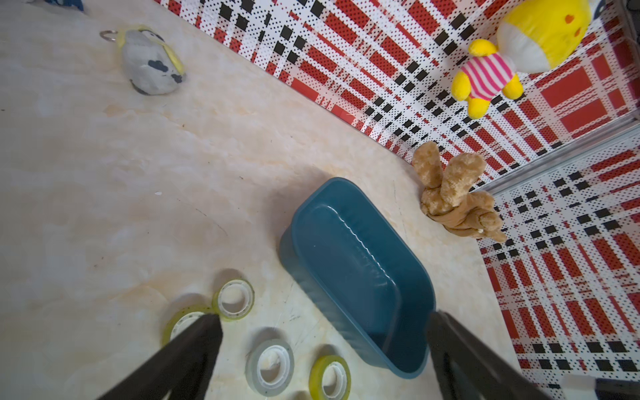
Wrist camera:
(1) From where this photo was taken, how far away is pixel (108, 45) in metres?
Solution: approximately 0.295 m
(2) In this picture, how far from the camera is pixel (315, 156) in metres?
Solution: approximately 0.442 m
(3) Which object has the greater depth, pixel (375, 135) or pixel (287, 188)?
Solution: pixel (375, 135)
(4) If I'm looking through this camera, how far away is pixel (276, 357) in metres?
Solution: approximately 0.252 m
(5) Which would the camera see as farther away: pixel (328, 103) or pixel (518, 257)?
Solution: pixel (518, 257)
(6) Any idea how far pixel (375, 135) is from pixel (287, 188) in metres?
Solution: approximately 0.382 m
